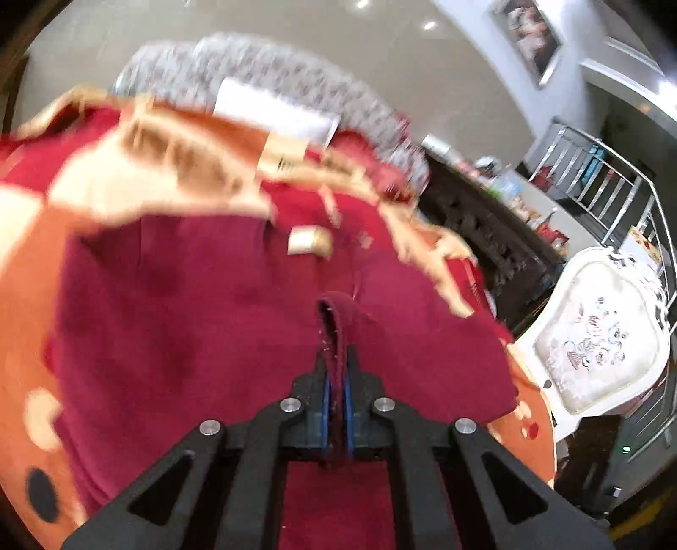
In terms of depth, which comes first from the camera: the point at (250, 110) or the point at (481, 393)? The point at (481, 393)
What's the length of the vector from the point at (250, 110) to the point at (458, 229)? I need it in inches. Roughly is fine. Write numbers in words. Forty-one inches
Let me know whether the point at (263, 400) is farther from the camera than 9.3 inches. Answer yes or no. No
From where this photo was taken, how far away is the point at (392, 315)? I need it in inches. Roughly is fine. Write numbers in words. Ten inches
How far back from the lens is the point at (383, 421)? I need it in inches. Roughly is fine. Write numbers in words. Three inches
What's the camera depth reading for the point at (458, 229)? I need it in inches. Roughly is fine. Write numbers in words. Forty-five inches
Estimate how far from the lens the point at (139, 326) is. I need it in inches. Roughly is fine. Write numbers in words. Five inches
